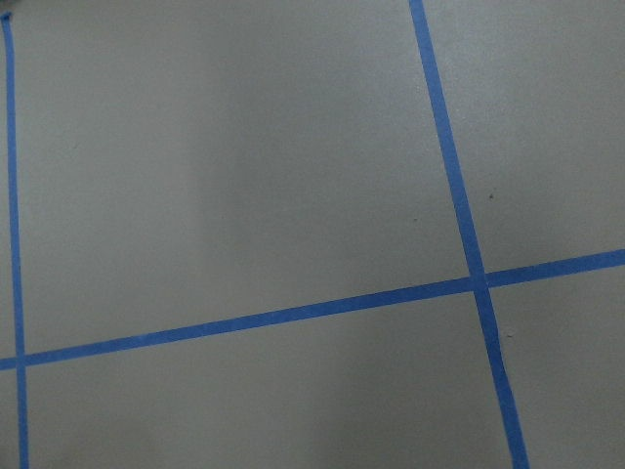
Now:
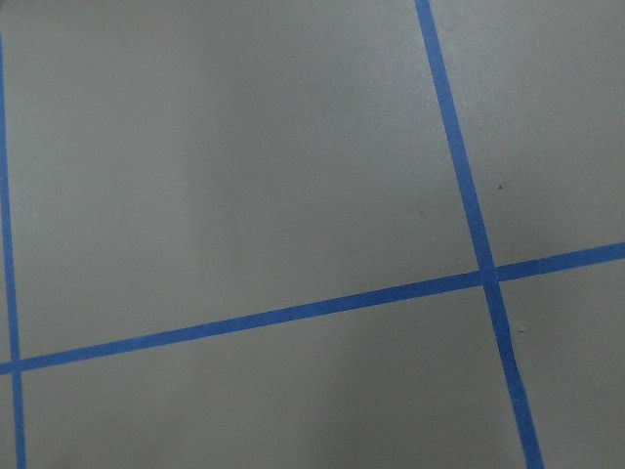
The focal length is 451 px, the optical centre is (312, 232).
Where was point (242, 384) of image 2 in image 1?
[239, 382]
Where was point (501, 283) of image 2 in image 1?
[491, 289]
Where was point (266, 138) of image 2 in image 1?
[267, 145]
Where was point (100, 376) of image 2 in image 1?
[102, 373]
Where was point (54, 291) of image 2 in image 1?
[59, 289]
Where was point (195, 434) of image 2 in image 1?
[193, 430]
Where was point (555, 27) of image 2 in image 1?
[547, 43]
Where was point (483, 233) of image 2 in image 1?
[474, 240]
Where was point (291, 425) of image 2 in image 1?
[286, 423]
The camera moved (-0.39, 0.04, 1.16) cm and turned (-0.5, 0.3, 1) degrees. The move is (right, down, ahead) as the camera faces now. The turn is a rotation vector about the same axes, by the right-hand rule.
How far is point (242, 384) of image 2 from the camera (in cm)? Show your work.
Same point in image 1: (239, 382)
Lens distortion: small
Corrected for the turn = (239, 382) rotated by (0.5, -0.3, -1) degrees = (239, 379)
Parallax in y = 379 − 384 = -5 px, too small to triangulate
Depth by eye ≈ 33.5 cm
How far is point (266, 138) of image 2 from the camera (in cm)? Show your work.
Same point in image 1: (267, 145)
Lens distortion: small
Corrected for the turn = (267, 145) rotated by (0.5, -0.3, -1) degrees = (263, 142)
Parallax in y = 142 − 138 = 4 px, too small to triangulate
Depth by eye ≈ 35.7 cm
